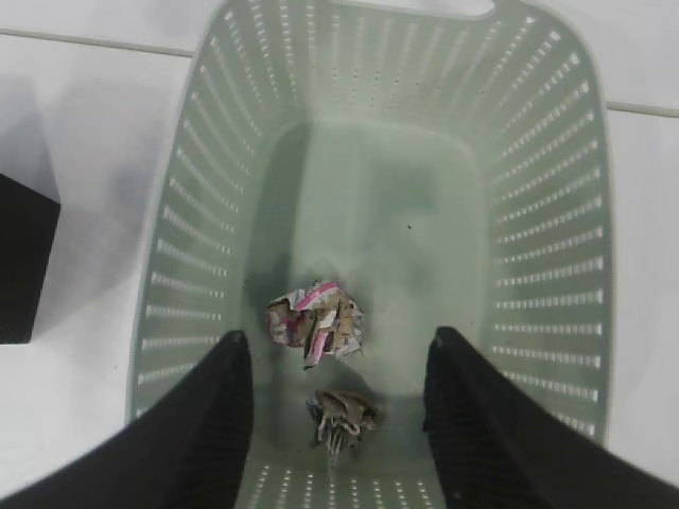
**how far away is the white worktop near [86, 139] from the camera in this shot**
0.271m or so.

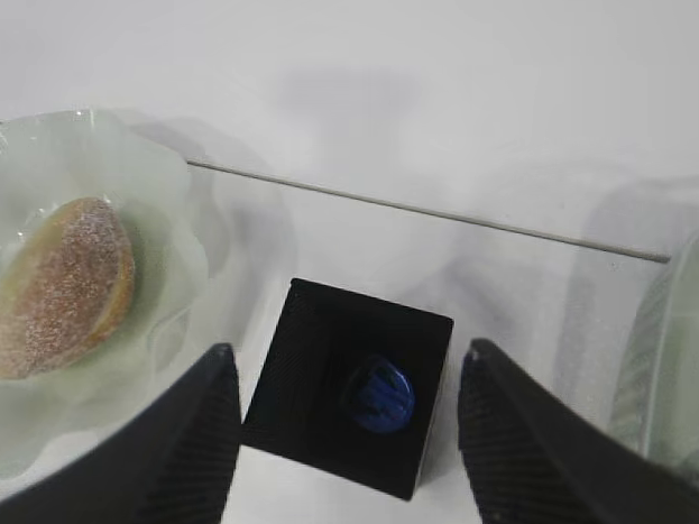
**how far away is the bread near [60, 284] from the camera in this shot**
0.308m or so.

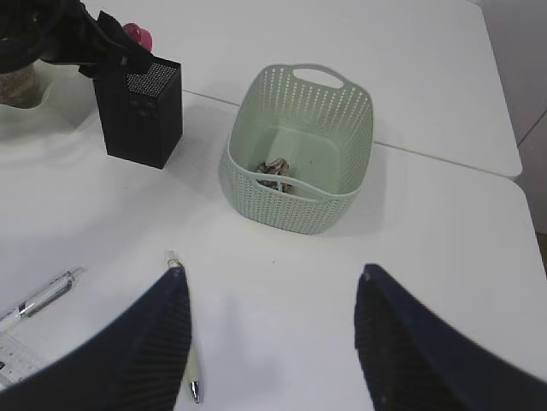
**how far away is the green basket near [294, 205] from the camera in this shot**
0.435m or so.

